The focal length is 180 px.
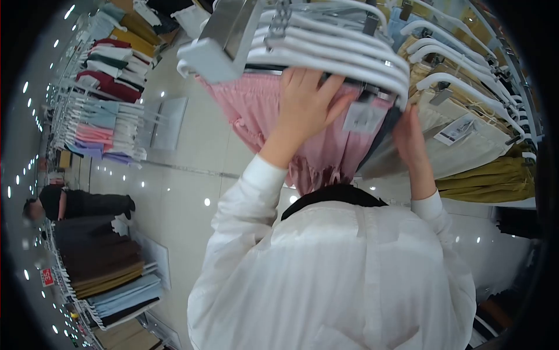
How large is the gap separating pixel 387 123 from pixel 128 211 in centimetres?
319.2

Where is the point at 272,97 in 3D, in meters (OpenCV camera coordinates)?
(-0.008, -0.140, 0.272)

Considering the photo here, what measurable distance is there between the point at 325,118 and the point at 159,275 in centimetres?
241.1

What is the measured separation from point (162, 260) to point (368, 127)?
92.24 inches

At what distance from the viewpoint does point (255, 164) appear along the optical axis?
0.985ft

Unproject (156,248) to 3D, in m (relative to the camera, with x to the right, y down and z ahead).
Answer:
(-1.496, 0.825, 1.751)

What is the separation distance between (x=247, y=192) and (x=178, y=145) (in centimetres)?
190.0

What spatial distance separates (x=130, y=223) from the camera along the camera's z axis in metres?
2.021

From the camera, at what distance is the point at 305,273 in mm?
174

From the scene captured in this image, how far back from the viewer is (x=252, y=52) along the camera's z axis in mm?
165

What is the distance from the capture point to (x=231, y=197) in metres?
0.322

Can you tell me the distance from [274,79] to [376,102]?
0.153 metres

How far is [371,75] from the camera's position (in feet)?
0.516

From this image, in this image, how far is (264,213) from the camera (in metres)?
0.326

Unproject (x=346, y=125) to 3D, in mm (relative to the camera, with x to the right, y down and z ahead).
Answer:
(124, -101, 292)

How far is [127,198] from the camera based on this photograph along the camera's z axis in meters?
2.111

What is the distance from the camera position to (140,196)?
6.837 feet
